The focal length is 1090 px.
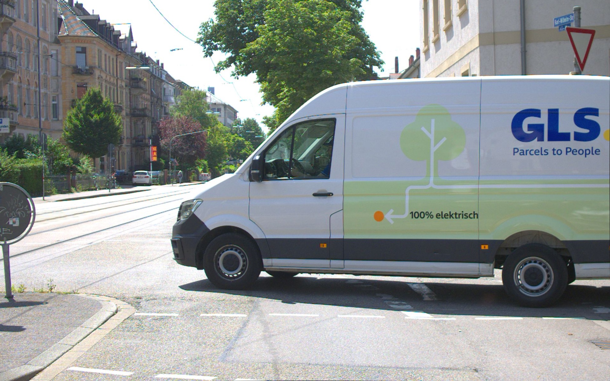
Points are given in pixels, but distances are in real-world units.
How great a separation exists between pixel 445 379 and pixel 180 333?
119 inches

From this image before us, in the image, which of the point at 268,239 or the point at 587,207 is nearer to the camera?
the point at 587,207

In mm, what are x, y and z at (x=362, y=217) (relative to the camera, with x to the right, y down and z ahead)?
(695, 354, 12592)

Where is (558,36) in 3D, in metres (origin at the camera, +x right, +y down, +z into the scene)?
(5.33, -3.11, 22.68)

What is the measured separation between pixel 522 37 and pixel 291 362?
15676 mm

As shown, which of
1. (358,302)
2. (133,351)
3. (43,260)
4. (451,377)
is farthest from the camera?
(43,260)

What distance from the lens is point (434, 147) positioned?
12.3 m

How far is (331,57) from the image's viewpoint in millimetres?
51022

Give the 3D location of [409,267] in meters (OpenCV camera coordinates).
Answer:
(1.22, 0.92, 12.43)

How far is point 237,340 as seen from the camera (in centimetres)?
976

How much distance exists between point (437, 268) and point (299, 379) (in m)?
4.57

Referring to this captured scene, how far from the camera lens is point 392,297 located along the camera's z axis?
12.8m

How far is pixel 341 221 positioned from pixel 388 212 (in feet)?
1.97

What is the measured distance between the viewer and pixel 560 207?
11744 mm

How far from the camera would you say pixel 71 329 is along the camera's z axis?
10.1 m

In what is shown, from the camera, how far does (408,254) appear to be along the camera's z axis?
40.7 ft

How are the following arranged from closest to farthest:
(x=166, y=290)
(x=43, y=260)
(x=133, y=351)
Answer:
(x=133, y=351)
(x=166, y=290)
(x=43, y=260)

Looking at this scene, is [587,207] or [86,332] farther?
[587,207]

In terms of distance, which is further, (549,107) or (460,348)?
(549,107)

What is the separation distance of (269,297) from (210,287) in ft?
4.13

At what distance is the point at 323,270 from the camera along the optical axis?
12.9m

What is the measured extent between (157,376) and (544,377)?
2.92m

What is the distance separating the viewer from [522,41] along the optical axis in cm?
2294
